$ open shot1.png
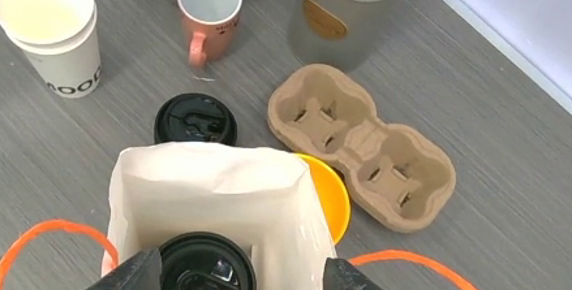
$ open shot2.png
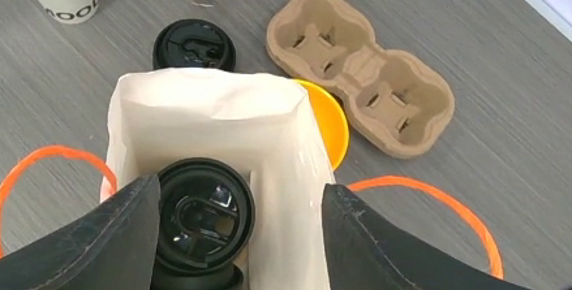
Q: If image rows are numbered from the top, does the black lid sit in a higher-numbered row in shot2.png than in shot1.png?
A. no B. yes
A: A
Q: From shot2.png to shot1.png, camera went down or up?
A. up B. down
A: A
